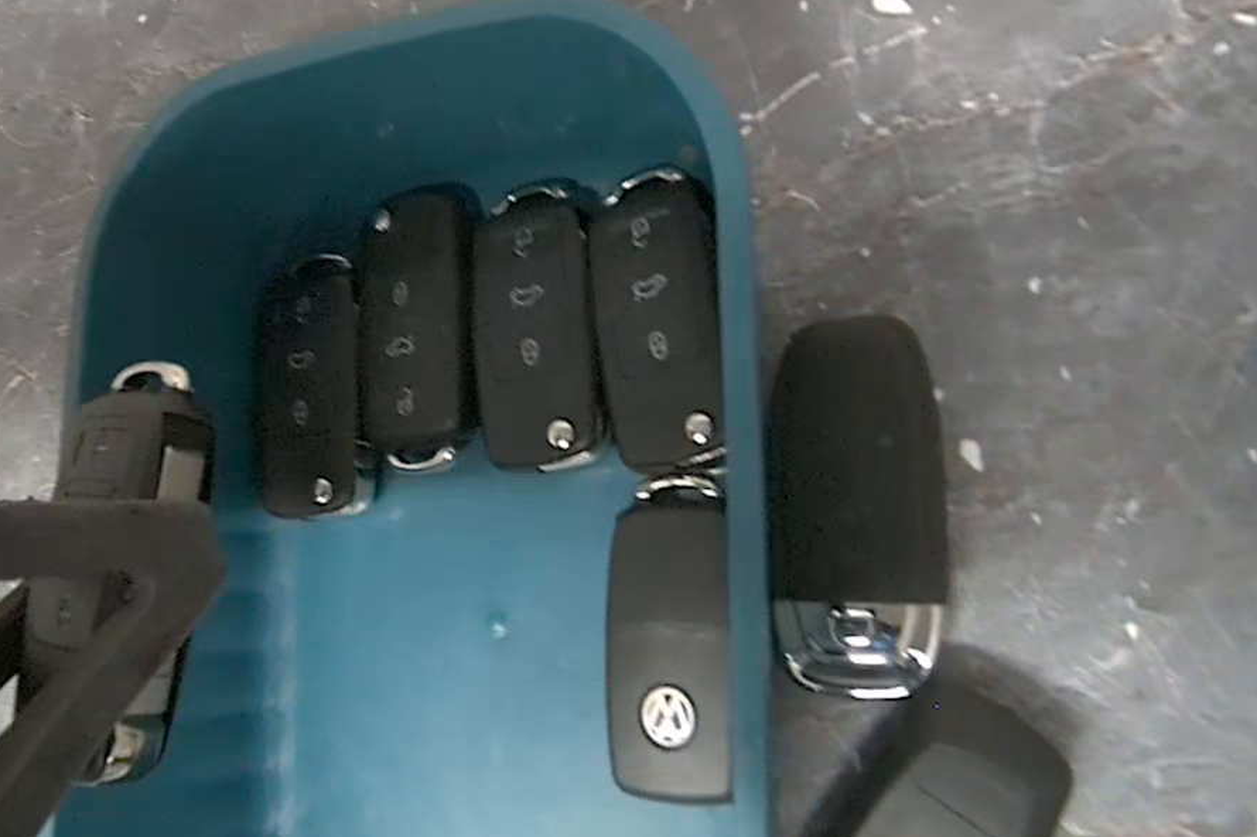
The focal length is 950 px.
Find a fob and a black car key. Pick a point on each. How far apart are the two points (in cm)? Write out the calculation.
Fob: at (656, 235), depth ≈ 22.8 cm
Black car key: at (533, 328), depth ≈ 23.6 cm
Offset in the image plane ≈ 3.6 cm
Depth offset = 23.6 - 22.8 = 0.8 cm
Distance = sqrt(offset in the image plane^2 + depth offset^2) = sqrt(3.6^2 + 0.8^2) = 3.7 cm
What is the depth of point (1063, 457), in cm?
20.9
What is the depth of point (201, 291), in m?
0.254
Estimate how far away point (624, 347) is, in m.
0.227
